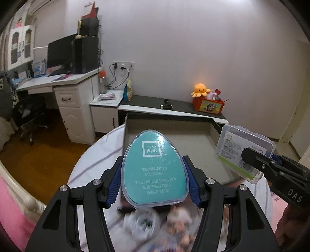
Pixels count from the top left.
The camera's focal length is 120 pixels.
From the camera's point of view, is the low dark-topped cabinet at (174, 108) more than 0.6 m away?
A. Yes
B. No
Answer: A
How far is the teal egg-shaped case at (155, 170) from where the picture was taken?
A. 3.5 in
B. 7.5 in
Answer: A
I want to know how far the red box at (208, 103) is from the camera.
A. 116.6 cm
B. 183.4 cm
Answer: A
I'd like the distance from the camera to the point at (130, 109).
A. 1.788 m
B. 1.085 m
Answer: B
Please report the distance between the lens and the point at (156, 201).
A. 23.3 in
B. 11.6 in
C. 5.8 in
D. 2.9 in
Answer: D
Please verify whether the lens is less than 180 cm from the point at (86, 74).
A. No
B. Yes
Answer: B
